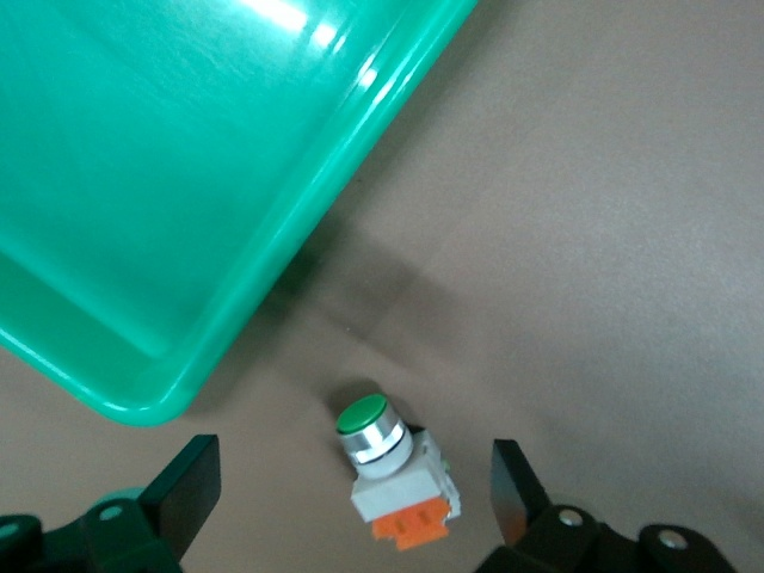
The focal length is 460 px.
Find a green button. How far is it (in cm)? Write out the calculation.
Location: (362, 412)
Edges: (337, 426), (386, 401)
Size in pixels = √((386 − 337)² + (426 − 401)²) = 55 px
Actual size ≈ 2.4 cm
Distance from the camera = focal length × actual size / size in pixels = 460 × 2.4 / 55 = 20.1 cm
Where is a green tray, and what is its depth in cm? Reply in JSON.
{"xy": [182, 136], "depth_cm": 18.6}
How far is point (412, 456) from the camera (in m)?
0.198
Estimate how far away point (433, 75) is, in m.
0.171
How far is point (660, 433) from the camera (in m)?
0.204
